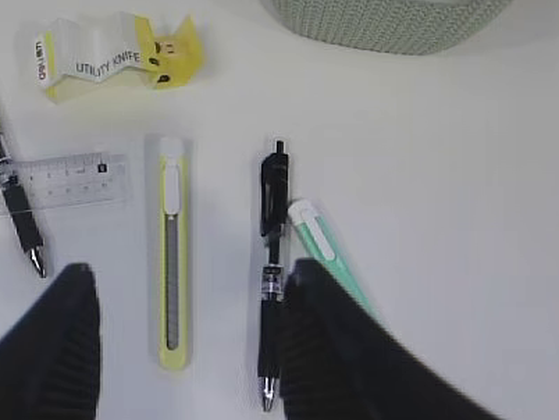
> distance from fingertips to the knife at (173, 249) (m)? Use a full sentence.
Distance from the claw tips to the knife at (173, 249) is estimated at 0.25m.
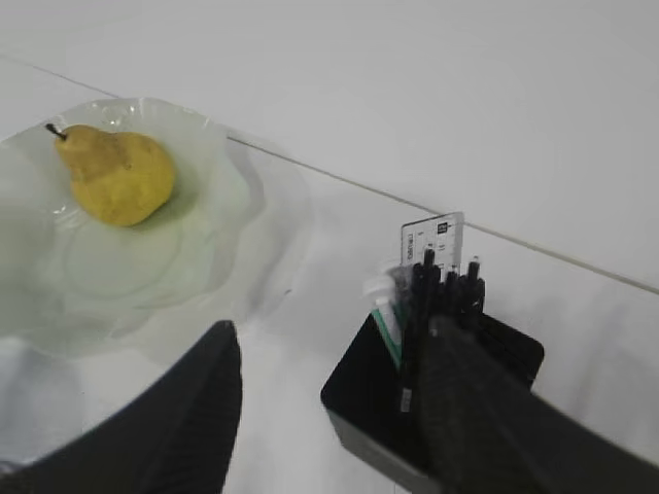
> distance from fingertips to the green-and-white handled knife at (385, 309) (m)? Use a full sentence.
Distance from the claw tips to the green-and-white handled knife at (385, 309) is estimated at 0.10m.
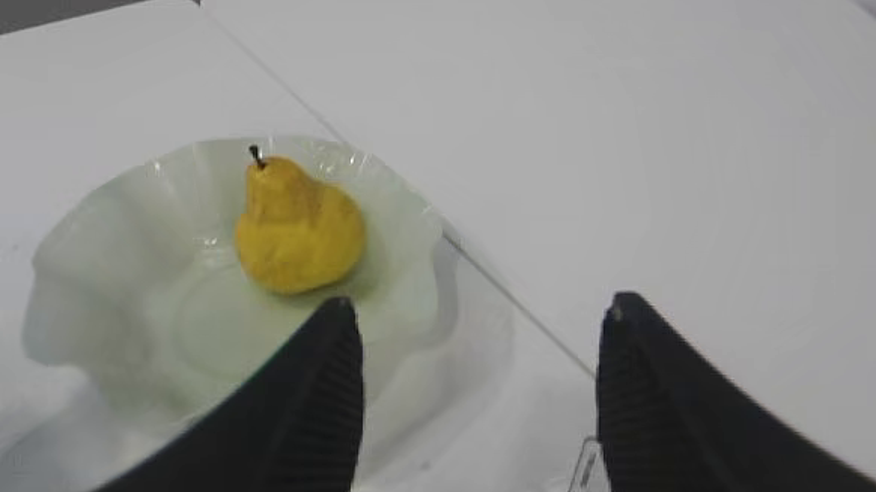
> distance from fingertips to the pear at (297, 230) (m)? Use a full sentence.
Distance from the claw tips to the pear at (297, 230) is estimated at 0.32m.
